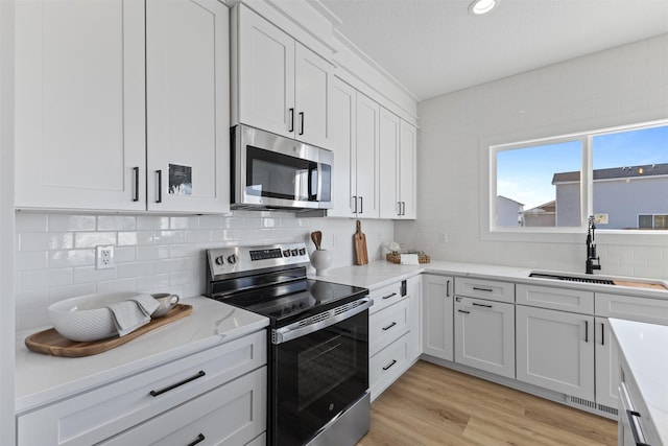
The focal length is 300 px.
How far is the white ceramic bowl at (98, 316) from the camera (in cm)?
100.0
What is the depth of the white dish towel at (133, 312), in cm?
110.8
